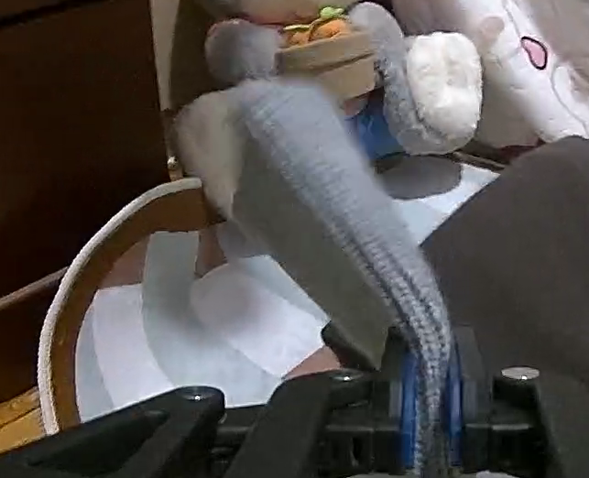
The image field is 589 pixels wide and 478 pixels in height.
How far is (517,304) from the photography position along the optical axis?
0.351 metres

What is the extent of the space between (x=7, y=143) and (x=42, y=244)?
8.3 centimetres

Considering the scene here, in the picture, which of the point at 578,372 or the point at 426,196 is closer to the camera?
the point at 578,372

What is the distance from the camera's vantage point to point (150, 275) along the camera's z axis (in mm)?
499

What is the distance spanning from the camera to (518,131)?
0.678m

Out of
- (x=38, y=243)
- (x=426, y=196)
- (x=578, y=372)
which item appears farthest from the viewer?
(x=426, y=196)

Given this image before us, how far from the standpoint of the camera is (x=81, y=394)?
1.399ft

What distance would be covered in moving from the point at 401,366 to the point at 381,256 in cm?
2.5

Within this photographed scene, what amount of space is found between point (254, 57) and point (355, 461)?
53.2 centimetres

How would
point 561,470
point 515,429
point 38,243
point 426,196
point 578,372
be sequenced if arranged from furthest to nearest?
point 426,196 → point 38,243 → point 578,372 → point 515,429 → point 561,470

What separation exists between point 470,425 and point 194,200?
452 mm

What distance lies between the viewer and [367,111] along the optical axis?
2.137ft

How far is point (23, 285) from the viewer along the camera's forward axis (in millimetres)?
468

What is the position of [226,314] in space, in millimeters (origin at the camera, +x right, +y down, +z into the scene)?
(-56, 62, 558)

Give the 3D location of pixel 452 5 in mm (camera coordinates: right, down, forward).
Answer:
(160, -244, 671)

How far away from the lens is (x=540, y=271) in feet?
1.210

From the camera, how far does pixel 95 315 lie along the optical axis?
1.477 ft

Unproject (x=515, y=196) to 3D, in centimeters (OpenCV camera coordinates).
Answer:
(14.1, -2.7, 42.3)

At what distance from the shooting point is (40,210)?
45.5 centimetres

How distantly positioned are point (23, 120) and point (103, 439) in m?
0.374
